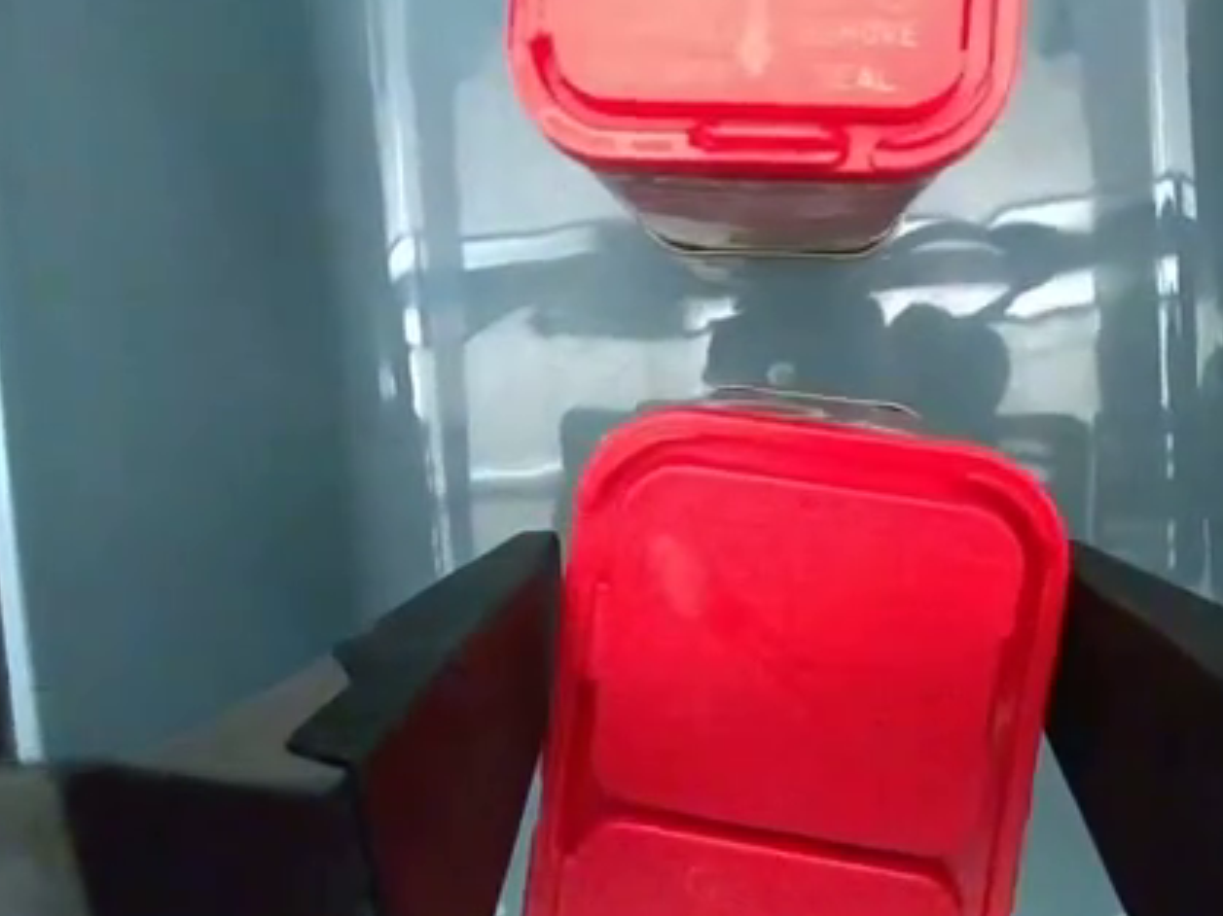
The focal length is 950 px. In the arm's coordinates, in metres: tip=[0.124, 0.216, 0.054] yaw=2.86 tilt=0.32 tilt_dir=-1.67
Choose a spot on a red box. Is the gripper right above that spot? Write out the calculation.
Red box: pixel (801, 675)
Going straight down, the gripper lands at: (778, 585)
Error right in the image ≈ 0.002 m
Error up in the image ≈ -0.005 m
Image right, in the arm's axes = (cos(yaw), sin(yaw)) = (cos(2.86), sin(2.86)) = (-0.961, 0.278)
Image up, in the arm's axes = (-sin(yaw), cos(yaw)) = (-0.278, -0.961)
Move = error right * image right + error up * image up = 0.002 * (-0.961, 0.278) + (-0.005) * (-0.278, -0.961) = (-0.001, 0.005) m
New position = tip + move = (0.124, 0.216) + (-0.001, 0.005) = (0.123, 0.221) m
Length of the move = sqrt((-0.001)^2 + 0.005^2) = 0.005 m
Lined up (within 0.02 m)? 0.005 < 0.02, so yes
